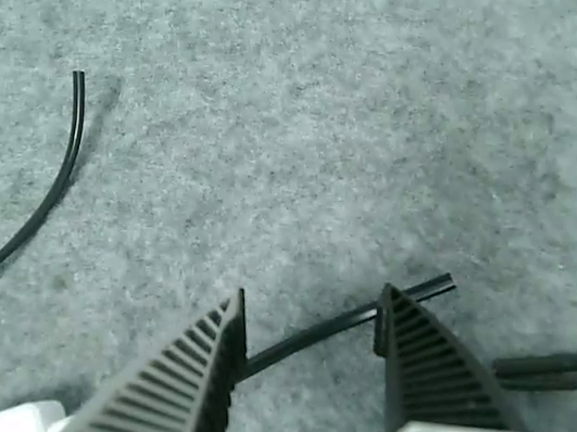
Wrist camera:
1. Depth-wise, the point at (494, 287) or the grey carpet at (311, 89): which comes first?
The point at (494, 287), I think.
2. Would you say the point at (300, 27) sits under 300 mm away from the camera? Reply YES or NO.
YES
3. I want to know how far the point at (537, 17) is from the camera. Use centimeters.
I'd estimate 20.7 cm.
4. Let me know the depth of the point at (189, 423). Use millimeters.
Roughly 83 mm from the viewpoint.
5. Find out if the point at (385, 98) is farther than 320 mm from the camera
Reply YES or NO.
NO
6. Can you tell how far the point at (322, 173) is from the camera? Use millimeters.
Its depth is about 187 mm.
